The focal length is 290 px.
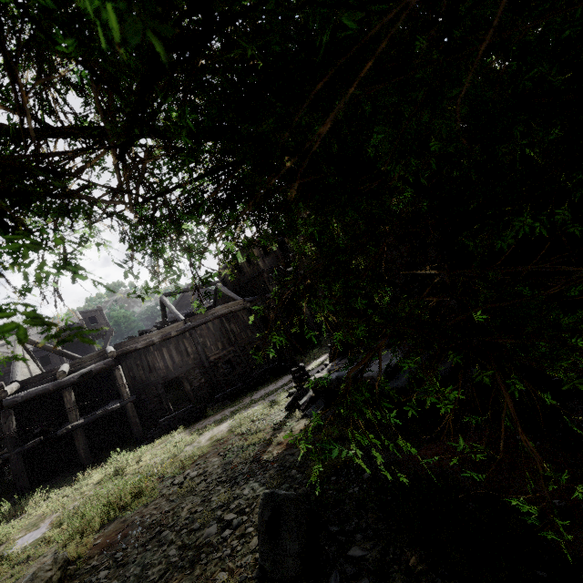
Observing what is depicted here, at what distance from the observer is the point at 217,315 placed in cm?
2119

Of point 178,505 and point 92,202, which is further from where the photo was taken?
point 178,505

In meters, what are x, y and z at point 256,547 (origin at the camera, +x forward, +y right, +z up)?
(4.98, -0.60, -4.38)

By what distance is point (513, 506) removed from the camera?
3.96 metres

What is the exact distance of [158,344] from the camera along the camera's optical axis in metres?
19.0

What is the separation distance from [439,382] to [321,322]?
20996mm

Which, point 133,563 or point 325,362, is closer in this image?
point 133,563

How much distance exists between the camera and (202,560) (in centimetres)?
512

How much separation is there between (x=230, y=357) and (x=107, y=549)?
1441 centimetres

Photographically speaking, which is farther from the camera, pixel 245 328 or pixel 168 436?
pixel 245 328

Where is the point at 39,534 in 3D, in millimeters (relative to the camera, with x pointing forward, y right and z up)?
(8336, -7203, -6942)

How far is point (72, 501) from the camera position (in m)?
9.35

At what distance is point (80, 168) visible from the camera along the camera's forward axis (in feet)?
5.55

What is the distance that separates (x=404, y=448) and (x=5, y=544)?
1275 centimetres

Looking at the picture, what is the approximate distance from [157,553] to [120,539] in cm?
163

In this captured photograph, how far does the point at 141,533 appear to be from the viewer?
6.43m

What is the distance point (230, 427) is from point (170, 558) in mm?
6303

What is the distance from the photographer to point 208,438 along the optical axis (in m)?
11.4

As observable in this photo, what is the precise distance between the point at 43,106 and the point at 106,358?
19095mm

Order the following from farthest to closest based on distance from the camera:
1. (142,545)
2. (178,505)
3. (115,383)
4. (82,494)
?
(115,383), (82,494), (178,505), (142,545)

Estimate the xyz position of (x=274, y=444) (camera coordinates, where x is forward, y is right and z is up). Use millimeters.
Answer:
(8695, -503, -4579)

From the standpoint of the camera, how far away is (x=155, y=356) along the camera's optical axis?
734 inches

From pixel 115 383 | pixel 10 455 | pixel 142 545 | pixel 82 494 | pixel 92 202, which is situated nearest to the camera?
pixel 92 202
